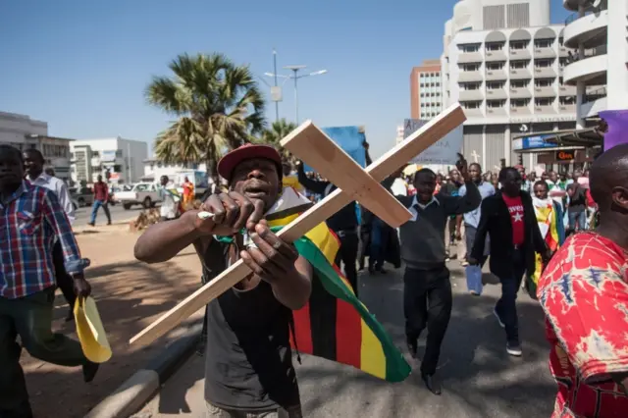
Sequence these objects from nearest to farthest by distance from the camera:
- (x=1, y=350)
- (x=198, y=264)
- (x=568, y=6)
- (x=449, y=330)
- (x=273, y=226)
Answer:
(x=273, y=226) → (x=1, y=350) → (x=449, y=330) → (x=198, y=264) → (x=568, y=6)

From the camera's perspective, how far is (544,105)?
6319 cm

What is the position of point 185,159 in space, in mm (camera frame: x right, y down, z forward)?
(-4031, -1560, 14859)

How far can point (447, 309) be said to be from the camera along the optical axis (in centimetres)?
420

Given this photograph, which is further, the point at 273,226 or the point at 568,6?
the point at 568,6

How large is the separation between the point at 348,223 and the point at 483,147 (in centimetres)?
6161

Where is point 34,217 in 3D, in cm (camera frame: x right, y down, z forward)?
(-184, 6, 312)

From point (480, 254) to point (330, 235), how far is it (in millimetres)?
3312

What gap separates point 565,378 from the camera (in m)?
1.64

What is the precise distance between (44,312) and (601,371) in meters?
3.12

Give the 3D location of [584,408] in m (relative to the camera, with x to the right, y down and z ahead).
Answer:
(0.87, 0.64, 1.52)

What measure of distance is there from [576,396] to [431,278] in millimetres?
2731

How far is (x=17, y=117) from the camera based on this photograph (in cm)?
5872

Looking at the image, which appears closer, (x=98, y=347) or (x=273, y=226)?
(x=273, y=226)

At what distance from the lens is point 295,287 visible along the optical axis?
1.57 metres

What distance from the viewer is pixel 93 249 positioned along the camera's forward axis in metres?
11.4

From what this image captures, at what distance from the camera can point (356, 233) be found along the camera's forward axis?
20.8 ft

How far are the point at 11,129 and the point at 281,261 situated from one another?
6646cm

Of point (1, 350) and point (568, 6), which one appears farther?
point (568, 6)

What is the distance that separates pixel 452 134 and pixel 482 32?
213 feet

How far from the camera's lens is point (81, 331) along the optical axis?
297 centimetres

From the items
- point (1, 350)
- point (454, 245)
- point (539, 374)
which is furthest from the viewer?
point (454, 245)

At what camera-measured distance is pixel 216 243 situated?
2.05 meters
